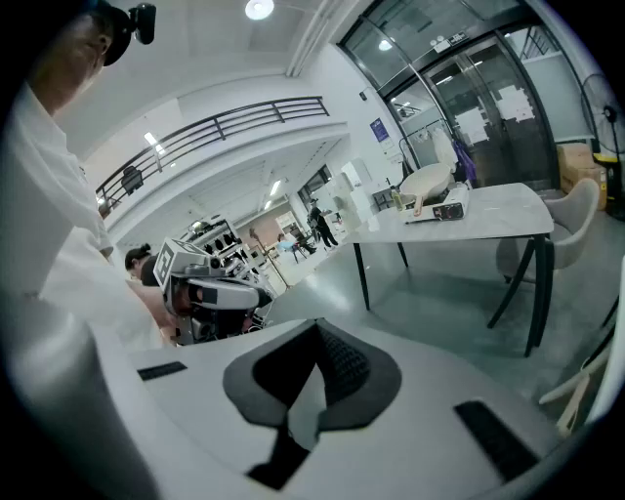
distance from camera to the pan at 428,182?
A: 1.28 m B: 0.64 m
B
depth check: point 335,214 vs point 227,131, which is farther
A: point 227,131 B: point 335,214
B
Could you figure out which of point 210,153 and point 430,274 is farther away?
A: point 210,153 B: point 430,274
A
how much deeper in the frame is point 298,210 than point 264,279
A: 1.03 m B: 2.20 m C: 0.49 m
B
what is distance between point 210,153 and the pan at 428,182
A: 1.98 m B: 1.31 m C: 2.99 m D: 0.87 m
C
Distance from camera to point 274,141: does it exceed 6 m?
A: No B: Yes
A
